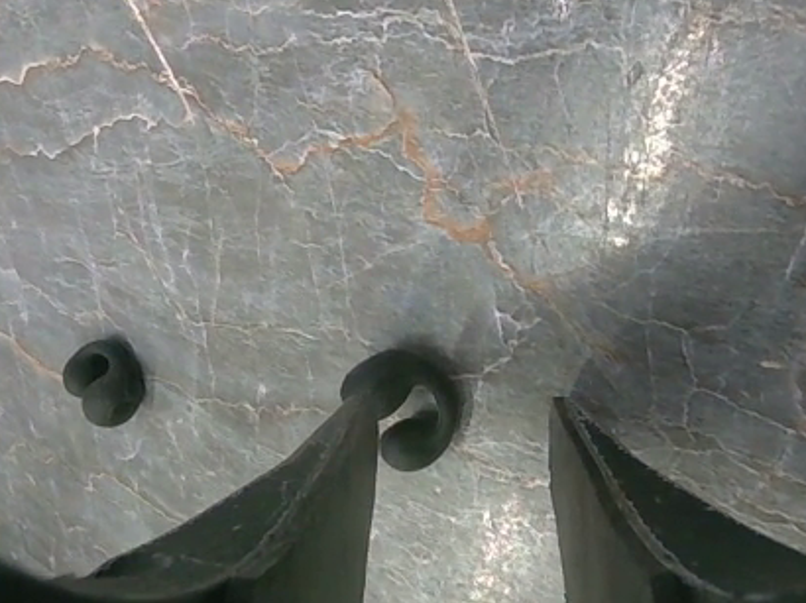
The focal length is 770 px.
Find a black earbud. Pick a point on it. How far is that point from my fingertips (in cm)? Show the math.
Where the fingertips would meet: pixel (464, 417), depth ≈ 14.9 cm
Black earbud: pixel (421, 413), depth ≈ 16.8 cm
Ahead = object depth - fingertip depth = 16.8 - 14.9 = 1.9 cm
Right of the fingertips ≈ -1.0 cm
Down from the fingertips ≈ 0.2 cm
Distance = sqrt(ahead^2 + right^2 + down^2) = sqrt(1.9^2 + (-1.0)^2 + 0.2^2) = 2.2 cm
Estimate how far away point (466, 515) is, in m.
0.175
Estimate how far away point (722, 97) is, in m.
0.119
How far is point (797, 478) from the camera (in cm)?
13.1
